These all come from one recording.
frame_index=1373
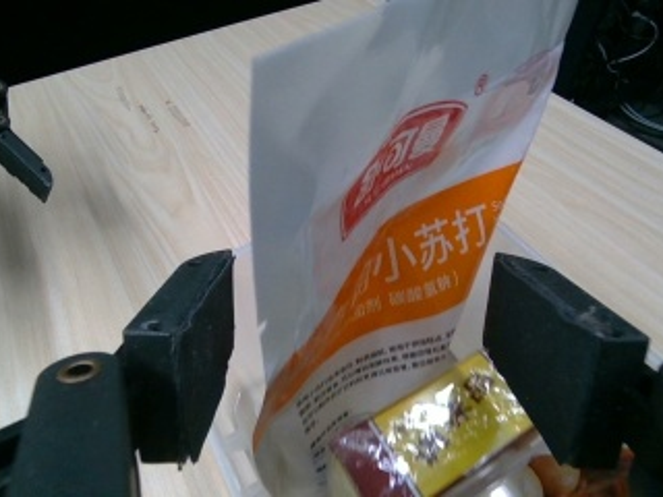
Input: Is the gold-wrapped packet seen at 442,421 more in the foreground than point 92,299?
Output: yes
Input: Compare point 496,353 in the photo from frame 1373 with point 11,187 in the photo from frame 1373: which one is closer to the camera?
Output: Point 496,353 in the photo from frame 1373 is nearer.
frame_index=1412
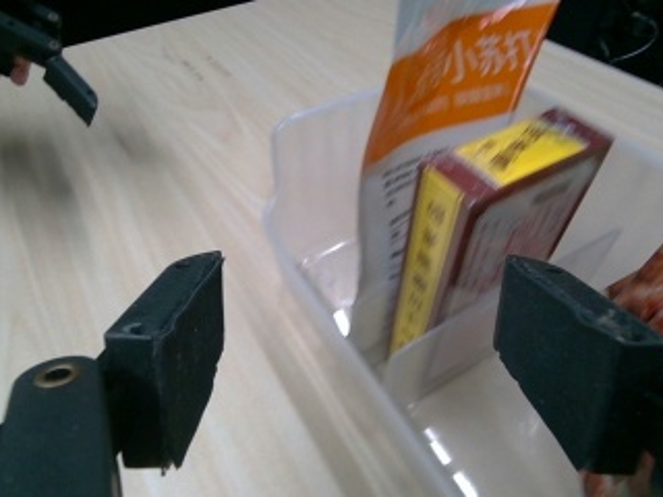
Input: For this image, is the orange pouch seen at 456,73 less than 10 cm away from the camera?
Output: no
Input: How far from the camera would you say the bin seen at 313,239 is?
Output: Somewhere near 26.8 cm.
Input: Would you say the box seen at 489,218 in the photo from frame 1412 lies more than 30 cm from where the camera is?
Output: no
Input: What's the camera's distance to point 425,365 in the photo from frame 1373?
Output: Somewhere near 12.0 cm.
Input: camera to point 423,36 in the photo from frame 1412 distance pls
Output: Somewhere near 14.4 cm.
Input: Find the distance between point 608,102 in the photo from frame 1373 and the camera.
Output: Roughly 142.7 cm.
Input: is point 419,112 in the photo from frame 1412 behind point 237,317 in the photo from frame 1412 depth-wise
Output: no
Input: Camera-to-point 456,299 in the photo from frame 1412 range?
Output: Depth: 16.3 cm.
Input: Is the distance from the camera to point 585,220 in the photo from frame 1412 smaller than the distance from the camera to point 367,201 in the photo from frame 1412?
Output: no
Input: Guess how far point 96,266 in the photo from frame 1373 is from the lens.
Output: Roughly 29.6 cm.
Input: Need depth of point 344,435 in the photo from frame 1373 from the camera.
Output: It's about 10.5 cm away.
